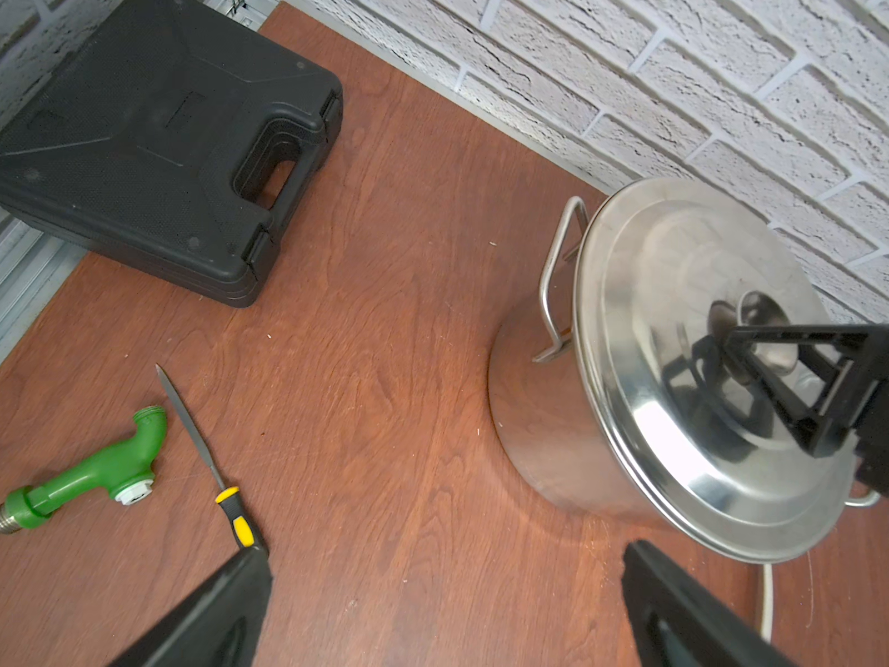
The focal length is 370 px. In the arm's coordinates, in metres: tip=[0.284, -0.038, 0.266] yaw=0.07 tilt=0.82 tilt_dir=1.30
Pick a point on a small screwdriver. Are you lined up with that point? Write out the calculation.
Small screwdriver: pixel (212, 462)
Where the gripper would land if lowered vertically: (350, 490)
Error right in the picture ≈ -0.107 m
Error up in the picture ≈ 0.023 m
Picture right, in the arm's axes = (cos(yaw), sin(yaw)) = (cos(0.07), sin(0.07)) = (0.998, 0.070)
Picture up, in the arm's axes = (-sin(yaw), cos(yaw)) = (-0.070, 0.998)
Move = error right · picture right + error up · picture up = -0.107 · (0.998, 0.070) + 0.023 · (-0.070, 0.998) = (-0.108, 0.015) m
New position = tip + move = (0.284, -0.038) + (-0.108, 0.015) = (0.176, -0.023) m
Distance to move = √((-0.108)² + 0.015²) = 0.109 m
Lined up (within 0.02 m)? 0.109 ≥ 0.02, so no
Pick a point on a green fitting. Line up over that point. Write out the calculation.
Green fitting: pixel (90, 473)
Where the gripper would land if lowered vertically: (350, 490)
Error right in the picture ≈ -0.175 m
Error up in the picture ≈ 0.015 m
Picture right, in the arm's axes = (cos(yaw), sin(yaw)) = (cos(0.07), sin(0.07)) = (0.998, 0.070)
Picture up, in the arm's axes = (-sin(yaw), cos(yaw)) = (-0.070, 0.998)
Move = error right · picture right + error up · picture up = -0.175 · (0.998, 0.070) + 0.015 · (-0.070, 0.998) = (-0.176, 0.003) m
New position = tip + move = (0.284, -0.038) + (-0.176, 0.003) = (0.108, -0.035) m
Distance to move = √((-0.176)² + 0.003²) = 0.176 m
Lined up already (within 0.02 m)? 0.176 ≥ 0.02, so no
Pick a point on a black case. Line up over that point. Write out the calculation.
Black case: pixel (154, 144)
Where the gripper would land if lowered vertically: (350, 490)
Error right in the picture ≈ -0.166 m
Error up in the picture ≈ 0.235 m
Picture right, in the arm's axes = (cos(yaw), sin(yaw)) = (cos(0.07), sin(0.07)) = (0.998, 0.070)
Picture up, in the arm's axes = (-sin(yaw), cos(yaw)) = (-0.070, 0.998)
Move = error right · picture right + error up · picture up = -0.166 · (0.998, 0.070) + 0.235 · (-0.070, 0.998) = (-0.182, 0.223) m
New position = tip + move = (0.284, -0.038) + (-0.182, 0.223) = (0.102, 0.185) m
Distance to move = √((-0.182)² + 0.223²) = 0.288 m
Lined up already (within 0.02 m)? 0.288 ≥ 0.02, so no
